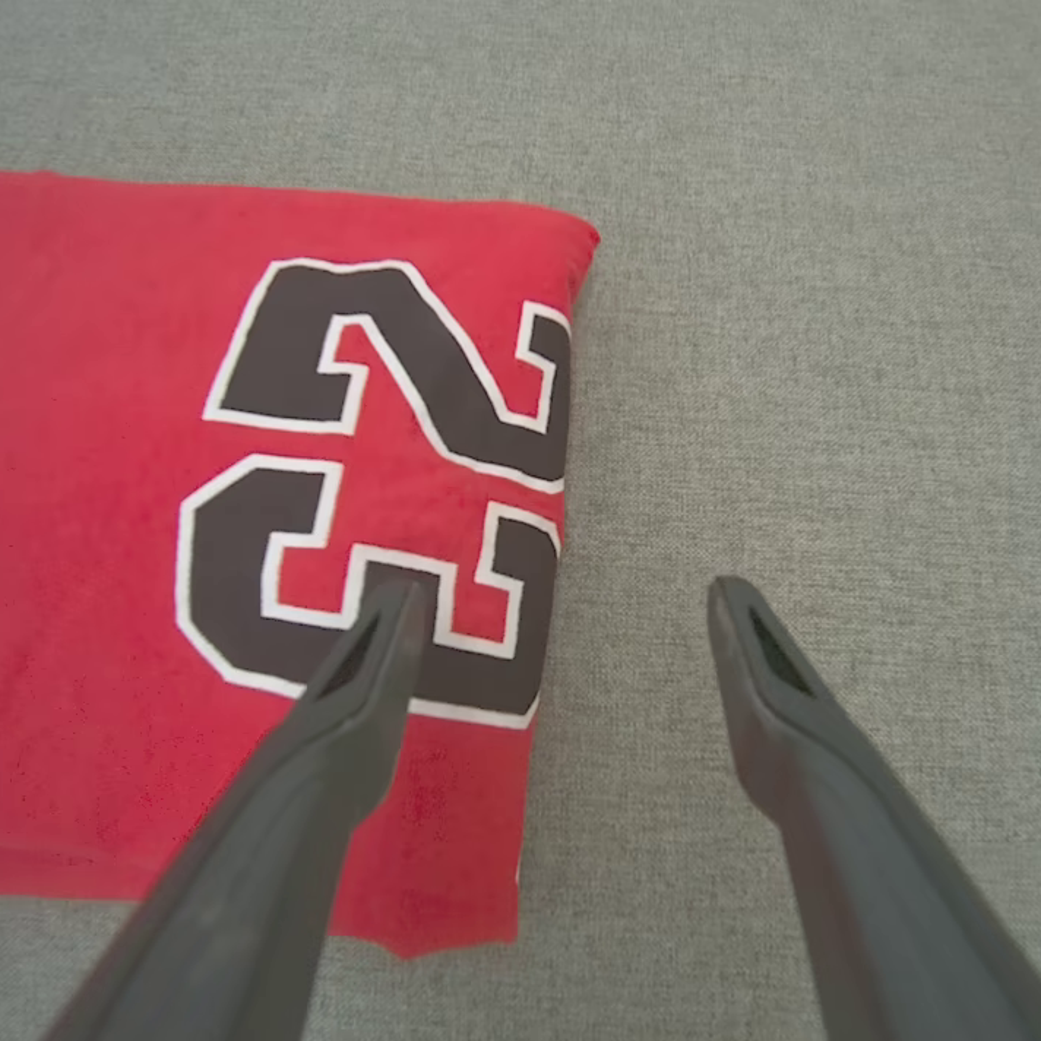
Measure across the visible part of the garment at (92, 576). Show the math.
Physical size: about 15.6 cm
Opposite edges: (61, 896), (130, 185)
Apparent size = sqrt((130 - 61)^2 + (896 - 185)^2) = 714 px
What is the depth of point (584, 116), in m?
0.207
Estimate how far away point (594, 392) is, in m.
0.176
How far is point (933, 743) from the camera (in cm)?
15.5
